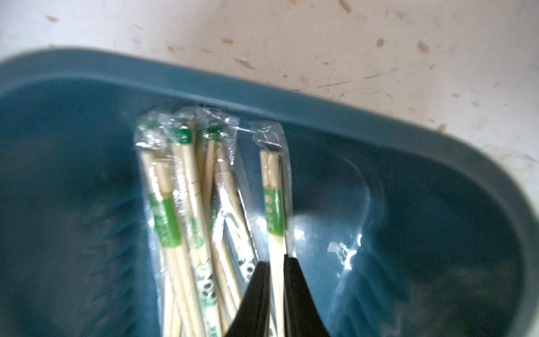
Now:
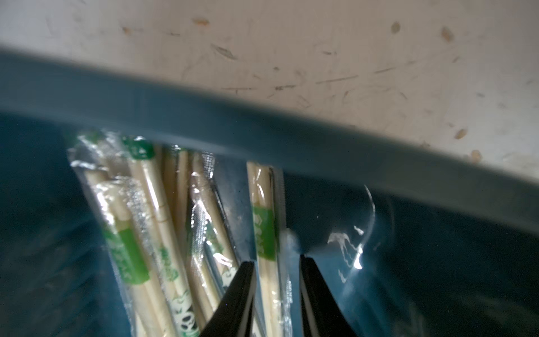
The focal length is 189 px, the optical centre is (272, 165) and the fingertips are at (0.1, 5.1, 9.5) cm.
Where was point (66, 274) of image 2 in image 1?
[111, 243]
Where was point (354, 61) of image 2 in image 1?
[347, 69]
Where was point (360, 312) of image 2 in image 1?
[359, 289]
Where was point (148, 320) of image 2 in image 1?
[176, 283]
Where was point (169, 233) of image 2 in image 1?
[199, 205]
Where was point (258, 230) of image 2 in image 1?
[269, 209]
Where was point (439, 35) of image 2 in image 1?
[416, 48]
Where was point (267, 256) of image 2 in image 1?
[276, 232]
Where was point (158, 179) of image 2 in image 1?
[193, 161]
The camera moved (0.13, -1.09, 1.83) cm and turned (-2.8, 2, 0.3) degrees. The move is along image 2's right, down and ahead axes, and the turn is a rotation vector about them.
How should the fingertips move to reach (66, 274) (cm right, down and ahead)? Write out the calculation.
In image 1: (111, 243)
Lens distortion: small
Corrected for the turn = (111, 243) rotated by (2.8, -2, -0.3) degrees = (103, 235)
Parallax in y = 235 - 274 = -39 px
Pixels from centre = 235 - 165 = 70 px
Depth = (focal length * move down - pixels from centre * move ahead) / parallax = (189 * (-1.09) - 70 * 1.83) / (-39) = (-206.01 - 128.1) / (-39) = -334.11 / (-39) = 8.6 cm
Right of the camera ≈ -9.4 cm
Down from the camera ≈ 4.6 cm
From the fingertips = (right, down, depth) - fingertips = (-9.4, 4.6, 8.6) - (0.1, 5.1, 9.5) = (-9.5, -0.5, -0.9) cm
Would closing now pinch that exact spot? no
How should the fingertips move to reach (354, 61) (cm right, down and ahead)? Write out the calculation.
In image 1: (347, 69)
Lens distortion: small
Corrected for the turn = (347, 69) rotated by (2.8, -2, -0.3) degrees = (341, 58)
Parallax in x = 341 - 354 = -13 px
Pixels from centre = 341 - 272 = 69 px
Depth = (focal length * move right - pixels from centre * move ahead) / parallax = (189 * 0.13 - 69 * 1.83) / (-13) = (24.57 - 126.27) / (-13) = -101.7 / (-13) = 7.8 cm
Right of the camera ≈ 3.3 cm
Down from the camera ≈ -4.0 cm
From the fingertips = (right, down, depth) - fingertips = (3.3, -4.0, 7.8) - (0.1, 5.1, 9.5) = (3.2, -9.1, -1.7) cm
Would closing now pinch that exact spot? no
